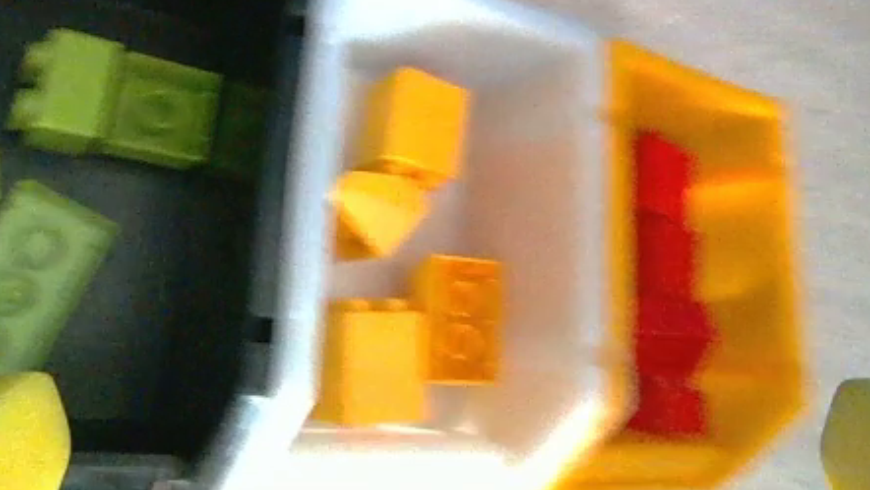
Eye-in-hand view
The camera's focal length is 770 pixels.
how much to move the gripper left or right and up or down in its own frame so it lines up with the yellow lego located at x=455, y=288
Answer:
Right by 0.5 cm, down by 11.5 cm.
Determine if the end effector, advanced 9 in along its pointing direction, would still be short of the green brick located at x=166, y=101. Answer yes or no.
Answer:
No.
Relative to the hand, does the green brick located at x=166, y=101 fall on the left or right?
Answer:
Left.
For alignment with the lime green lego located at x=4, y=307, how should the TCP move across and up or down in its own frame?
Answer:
Left by 13.3 cm, down by 7.9 cm.
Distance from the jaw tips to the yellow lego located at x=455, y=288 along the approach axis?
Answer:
Approximately 17.1 cm.
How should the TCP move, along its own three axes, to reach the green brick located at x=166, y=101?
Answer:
Left by 9.4 cm, down by 3.5 cm, forward by 16.8 cm.
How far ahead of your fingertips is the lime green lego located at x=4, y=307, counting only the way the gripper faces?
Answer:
Approximately 11.2 cm.
